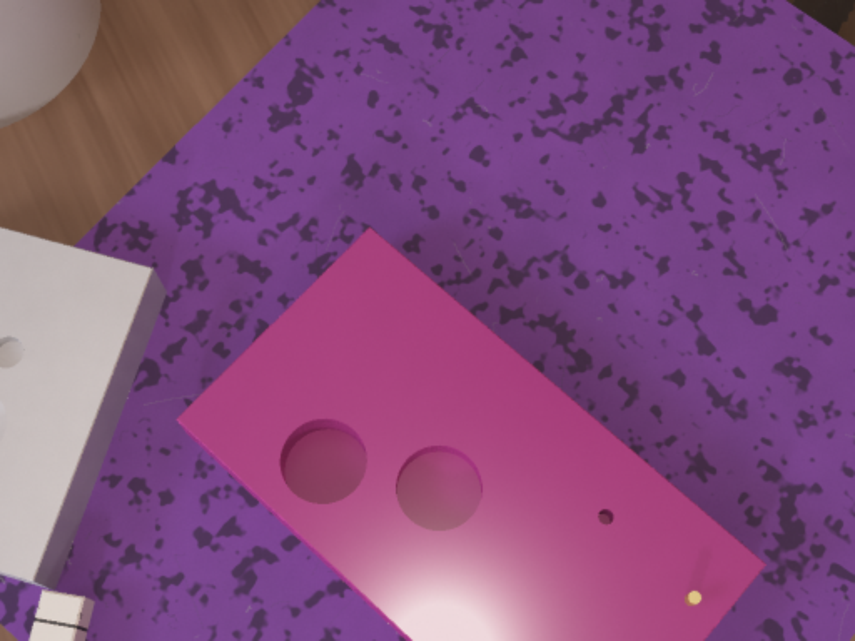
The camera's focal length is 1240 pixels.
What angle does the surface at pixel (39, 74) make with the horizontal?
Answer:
87°.
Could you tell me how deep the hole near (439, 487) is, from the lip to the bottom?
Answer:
0.4 in.
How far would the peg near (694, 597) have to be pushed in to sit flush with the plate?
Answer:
0.3 in.
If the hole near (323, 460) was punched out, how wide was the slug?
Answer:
1.3 in.
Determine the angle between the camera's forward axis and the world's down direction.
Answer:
19°.
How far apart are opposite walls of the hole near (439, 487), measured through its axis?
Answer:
1.2 in.
